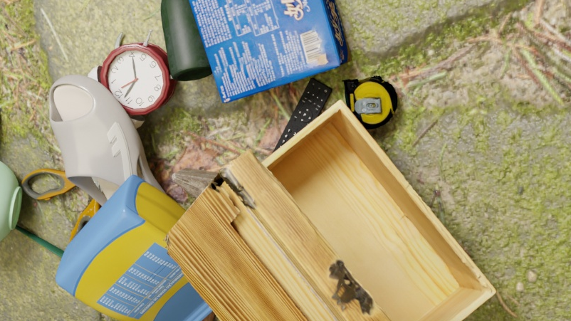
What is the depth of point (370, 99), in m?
0.753
